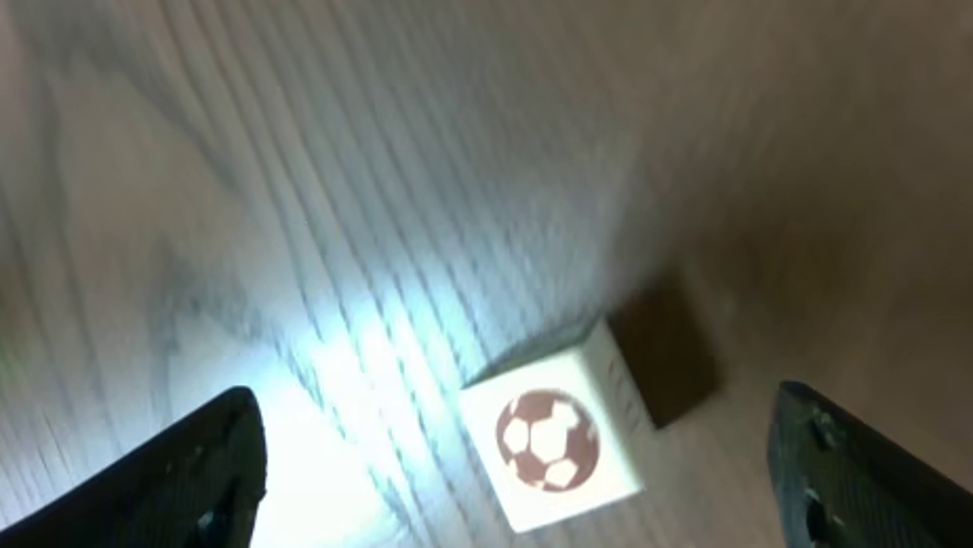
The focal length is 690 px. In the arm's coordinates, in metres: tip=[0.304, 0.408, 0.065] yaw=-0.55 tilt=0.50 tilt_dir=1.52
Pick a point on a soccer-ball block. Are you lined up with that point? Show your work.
Soccer-ball block: pixel (554, 414)
Going straight down, the gripper lands at: (555, 374)
Gap right in the picture ~ 0.000 m
Gap up in the picture ~ -0.008 m
Picture right, in the arm's axes = (cos(yaw), sin(yaw)) = (cos(-0.55), sin(-0.55)) = (0.853, -0.523)
Picture up, in the arm's axes = (-sin(yaw), cos(yaw)) = (0.523, 0.853)
Move = gap right * picture right + gap up * picture up = 0.000 * (0.853, -0.523) + (-0.008) * (0.523, 0.853) = (-0.004, -0.007) m
Target = tip + move = (0.304, 0.408) + (-0.004, -0.007) = (0.300, 0.401) m
Distance to move = sqrt((-0.004)**2 + (-0.007)**2) = 0.008 m
Lined up (within 0.02 m)? 0.008 < 0.02, so yes
